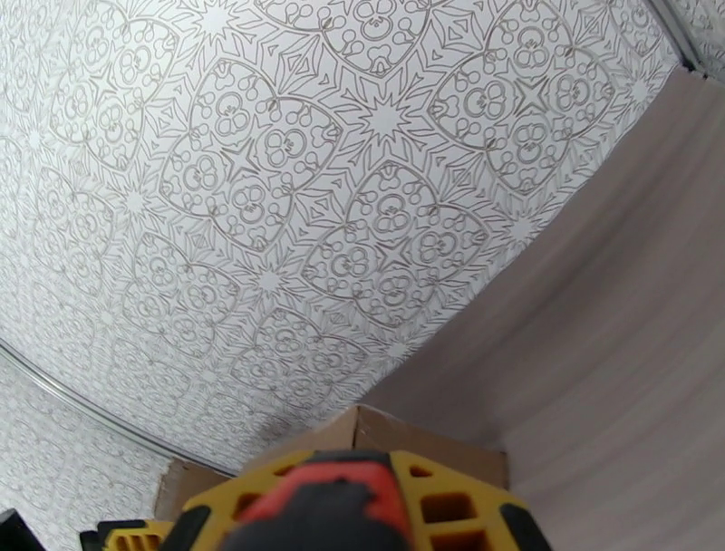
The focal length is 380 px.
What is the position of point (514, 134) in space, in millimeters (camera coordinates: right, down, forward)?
(168, -153, 359)

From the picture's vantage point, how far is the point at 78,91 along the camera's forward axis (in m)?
0.321

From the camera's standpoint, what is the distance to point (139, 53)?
306mm

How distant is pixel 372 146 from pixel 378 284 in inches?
6.91

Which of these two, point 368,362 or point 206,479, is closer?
point 206,479

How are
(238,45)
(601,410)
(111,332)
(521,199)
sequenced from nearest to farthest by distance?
(601,410) < (238,45) < (521,199) < (111,332)

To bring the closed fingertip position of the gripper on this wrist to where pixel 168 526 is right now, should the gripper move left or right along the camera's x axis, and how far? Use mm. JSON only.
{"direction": "left", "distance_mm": 113}

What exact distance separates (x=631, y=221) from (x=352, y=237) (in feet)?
1.009

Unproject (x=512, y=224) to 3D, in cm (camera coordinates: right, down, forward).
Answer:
(18.4, -6.3, 42.1)

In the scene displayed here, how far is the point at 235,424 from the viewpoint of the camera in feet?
2.233

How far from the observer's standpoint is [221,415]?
2.181 feet

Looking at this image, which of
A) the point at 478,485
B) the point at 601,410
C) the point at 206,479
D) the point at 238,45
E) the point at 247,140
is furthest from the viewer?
the point at 206,479

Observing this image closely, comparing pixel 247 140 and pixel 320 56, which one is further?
pixel 247 140

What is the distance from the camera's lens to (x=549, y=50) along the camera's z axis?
0.299 m

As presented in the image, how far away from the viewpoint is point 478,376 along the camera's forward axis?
37.8 centimetres

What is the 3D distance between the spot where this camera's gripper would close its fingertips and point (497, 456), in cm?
25.0

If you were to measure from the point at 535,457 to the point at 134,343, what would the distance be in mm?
613

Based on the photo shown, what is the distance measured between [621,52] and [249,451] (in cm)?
95.2

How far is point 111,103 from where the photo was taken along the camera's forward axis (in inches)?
13.28

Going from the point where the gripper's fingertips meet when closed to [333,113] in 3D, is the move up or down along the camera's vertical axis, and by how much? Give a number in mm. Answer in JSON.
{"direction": "up", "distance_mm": 214}

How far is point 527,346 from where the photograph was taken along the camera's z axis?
33.8 centimetres

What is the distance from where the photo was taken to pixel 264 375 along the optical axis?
58.7 centimetres

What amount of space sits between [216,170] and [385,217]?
0.200 m

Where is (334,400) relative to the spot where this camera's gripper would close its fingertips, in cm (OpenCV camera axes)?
(-4.0, 15.7, 52.5)

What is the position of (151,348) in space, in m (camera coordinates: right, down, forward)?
(-0.350, 0.121, 0.567)

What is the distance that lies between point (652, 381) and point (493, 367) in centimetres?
18.3

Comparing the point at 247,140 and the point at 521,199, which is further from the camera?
the point at 521,199
